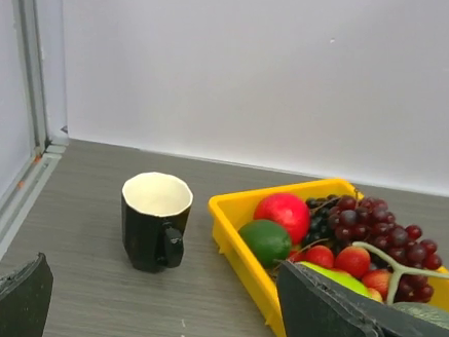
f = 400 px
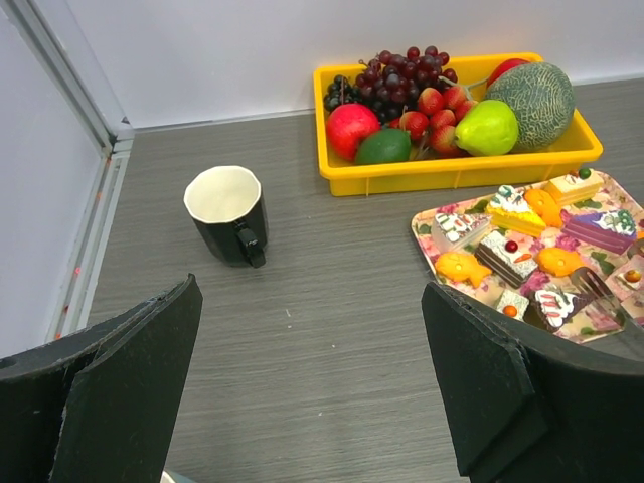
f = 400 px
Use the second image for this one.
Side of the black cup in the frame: left.
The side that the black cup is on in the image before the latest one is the left.
